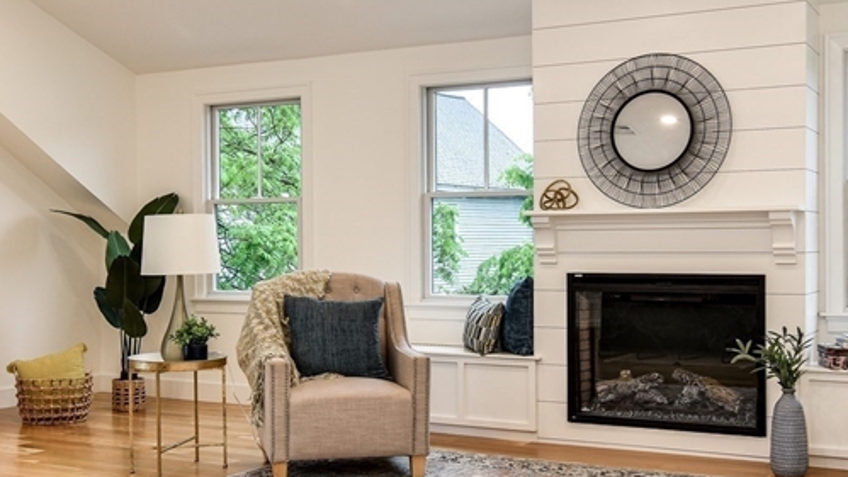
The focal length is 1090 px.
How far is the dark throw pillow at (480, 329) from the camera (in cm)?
617.2
